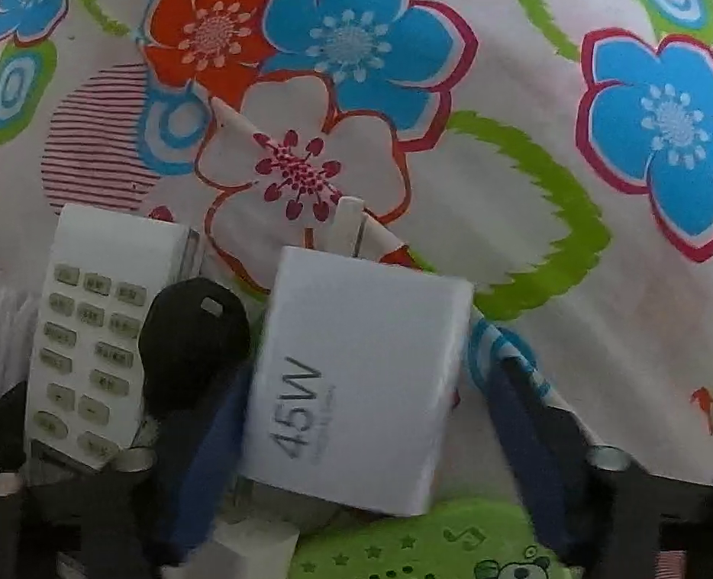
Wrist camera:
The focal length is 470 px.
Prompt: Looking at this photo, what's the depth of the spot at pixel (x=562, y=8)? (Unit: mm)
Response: Roughly 133 millimeters.

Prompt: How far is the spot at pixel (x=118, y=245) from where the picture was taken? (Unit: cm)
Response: Close to 11.7 centimeters.

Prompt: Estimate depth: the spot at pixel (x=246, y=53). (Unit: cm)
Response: Maybe 14.0 centimeters.

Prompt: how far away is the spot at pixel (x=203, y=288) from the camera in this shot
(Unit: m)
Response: I'd estimate 0.118 meters.

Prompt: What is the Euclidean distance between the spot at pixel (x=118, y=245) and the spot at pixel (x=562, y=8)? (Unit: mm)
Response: roughly 164 millimeters

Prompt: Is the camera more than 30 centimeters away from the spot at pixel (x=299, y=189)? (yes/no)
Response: no

